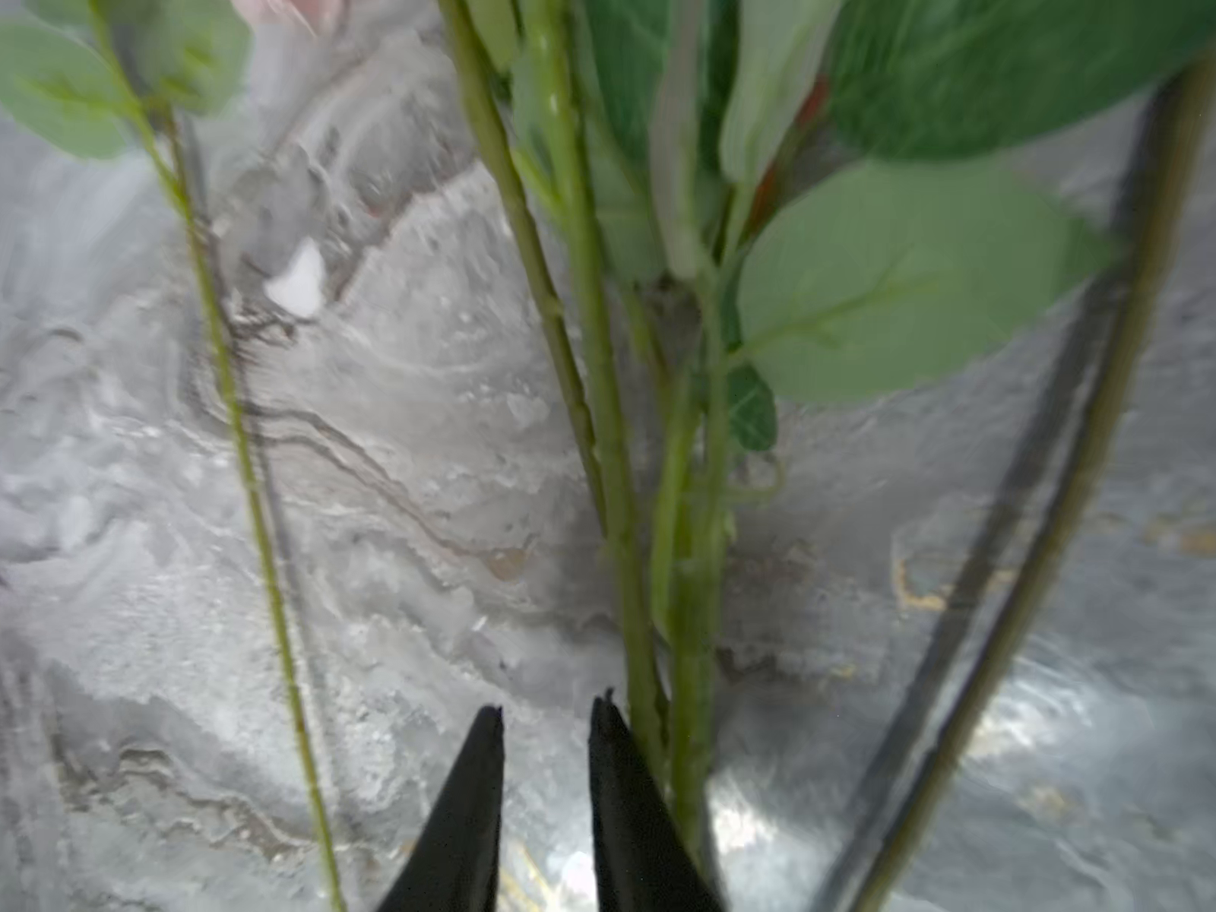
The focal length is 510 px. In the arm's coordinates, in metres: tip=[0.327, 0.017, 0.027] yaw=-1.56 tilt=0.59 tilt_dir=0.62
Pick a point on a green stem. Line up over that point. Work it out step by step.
Green stem: at (1057, 530)
Spot straight below the gripper: (588, 693)
Error right in the picture ≈ 0.080 m
Error up in the picture ≈ 0.038 m
Picture right, in the arm's axes = (cos(yaw), sin(yaw)) = (cos(-1.56), sin(-1.56)) = (0.011, -1.000)
Picture up, in the arm's axes = (-sin(yaw), cos(yaw)) = (1.000, 0.011)
Move = error right · picture right + error up · picture up = 0.080 · (0.011, -1.000) + 0.038 · (1.000, 0.011) = (0.039, -0.080) m
Goal = tip + move = (0.327, 0.017) + (0.039, -0.080) = (0.366, -0.063) m
Length of the move = √(0.039² + (-0.080)²) = 0.089 m
Lined up to begin with (within 0.02 m)? 0.089 ≥ 0.02, so no
